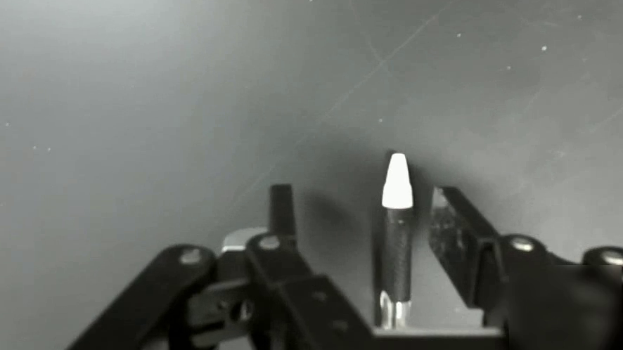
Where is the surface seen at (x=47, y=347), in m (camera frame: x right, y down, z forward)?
(-0.112, 0.073, 0.213)

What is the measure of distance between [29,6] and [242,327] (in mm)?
159

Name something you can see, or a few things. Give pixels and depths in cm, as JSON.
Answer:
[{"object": "pen", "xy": [398, 254], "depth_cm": 19.8}]

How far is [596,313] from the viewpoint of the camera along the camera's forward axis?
0.12 m

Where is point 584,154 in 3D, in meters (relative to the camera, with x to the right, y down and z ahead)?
(0.099, -0.008, 0.197)

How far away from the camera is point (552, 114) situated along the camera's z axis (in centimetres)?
19.5

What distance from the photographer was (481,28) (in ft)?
0.63

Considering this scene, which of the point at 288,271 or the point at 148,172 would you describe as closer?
the point at 288,271

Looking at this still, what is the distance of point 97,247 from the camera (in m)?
0.21

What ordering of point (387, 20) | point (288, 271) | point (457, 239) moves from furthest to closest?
point (387, 20)
point (457, 239)
point (288, 271)

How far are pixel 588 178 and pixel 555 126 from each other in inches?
0.90

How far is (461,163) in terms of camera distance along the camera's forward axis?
0.650 feet

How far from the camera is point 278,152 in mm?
200

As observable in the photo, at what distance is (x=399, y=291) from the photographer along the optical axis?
19.9 centimetres

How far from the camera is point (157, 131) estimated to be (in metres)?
0.20

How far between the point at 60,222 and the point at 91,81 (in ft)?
0.20

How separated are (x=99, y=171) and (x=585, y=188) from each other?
0.19 m

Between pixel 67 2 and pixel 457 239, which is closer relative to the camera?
pixel 457 239
